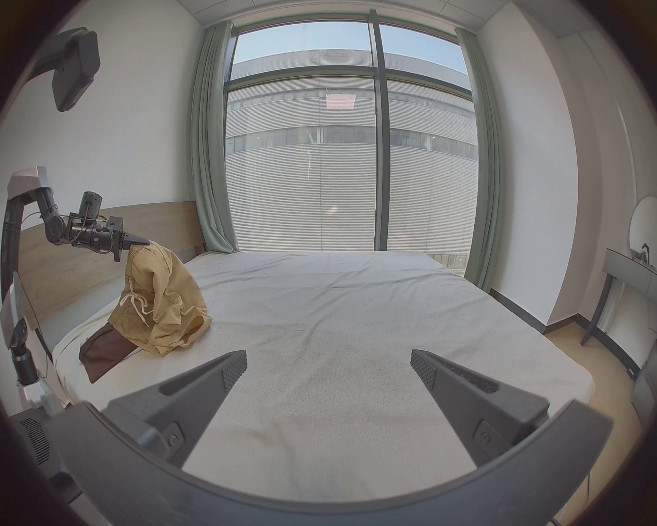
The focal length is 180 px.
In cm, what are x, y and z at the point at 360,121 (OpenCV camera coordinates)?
(28.3, -123.1, 127.7)

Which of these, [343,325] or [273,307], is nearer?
[343,325]

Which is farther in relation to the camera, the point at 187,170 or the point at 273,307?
the point at 187,170

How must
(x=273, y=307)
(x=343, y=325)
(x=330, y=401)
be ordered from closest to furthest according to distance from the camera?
(x=330, y=401)
(x=343, y=325)
(x=273, y=307)

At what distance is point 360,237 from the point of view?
1576mm

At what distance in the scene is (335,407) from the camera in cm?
28.8

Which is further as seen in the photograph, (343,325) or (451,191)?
(451,191)

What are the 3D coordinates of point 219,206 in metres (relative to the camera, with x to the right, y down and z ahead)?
(-0.914, -0.475, 1.315)

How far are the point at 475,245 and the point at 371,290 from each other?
1300 mm

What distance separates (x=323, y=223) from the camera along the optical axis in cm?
155.1

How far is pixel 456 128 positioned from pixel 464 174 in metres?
0.439

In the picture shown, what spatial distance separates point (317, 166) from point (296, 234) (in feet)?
2.038

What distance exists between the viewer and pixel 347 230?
1563 millimetres

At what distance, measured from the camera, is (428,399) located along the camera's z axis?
0.914 ft

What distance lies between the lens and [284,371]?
37.7 centimetres

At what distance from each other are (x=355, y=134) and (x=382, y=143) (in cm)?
27.6

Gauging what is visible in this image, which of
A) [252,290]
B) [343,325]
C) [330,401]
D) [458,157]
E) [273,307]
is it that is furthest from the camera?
[458,157]

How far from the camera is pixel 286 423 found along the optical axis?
25.5 cm

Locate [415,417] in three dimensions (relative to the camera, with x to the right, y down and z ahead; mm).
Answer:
(165, 292, 248)

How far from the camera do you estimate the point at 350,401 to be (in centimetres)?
30.0

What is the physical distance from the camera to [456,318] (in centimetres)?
53.3

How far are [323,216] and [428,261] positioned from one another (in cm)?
93.0

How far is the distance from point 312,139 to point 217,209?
101.3cm
